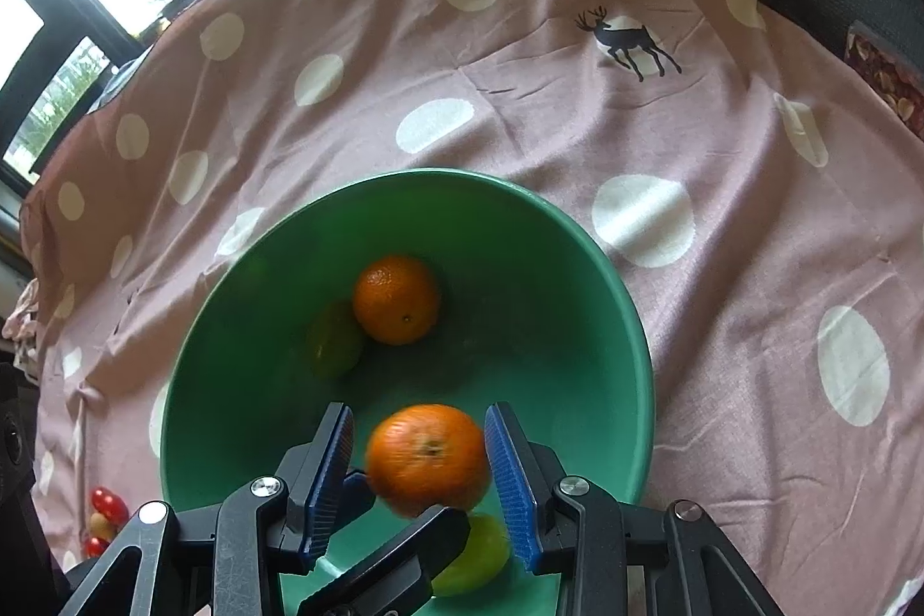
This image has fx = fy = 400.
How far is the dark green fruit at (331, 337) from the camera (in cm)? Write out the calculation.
True span ≈ 3.7 cm
Edges: (320, 311), (347, 373)
Span in the image = √((347 − 320)² + (373 − 311)²) = 68 px
Distance from the camera = focal length × true span / span in the image = 400 × 3.7 / 68 = 21.8 cm
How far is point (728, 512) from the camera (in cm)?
11.5
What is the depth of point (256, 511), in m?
0.069
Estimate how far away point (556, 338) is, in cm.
16.0
